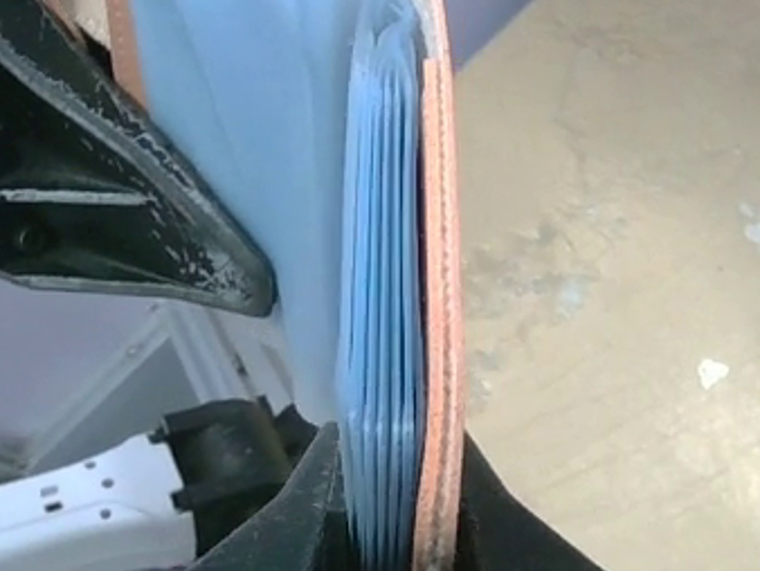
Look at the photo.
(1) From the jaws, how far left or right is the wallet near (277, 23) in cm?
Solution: Left 1.8 cm.
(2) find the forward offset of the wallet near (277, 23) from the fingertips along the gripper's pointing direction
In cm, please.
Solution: 4.2 cm.
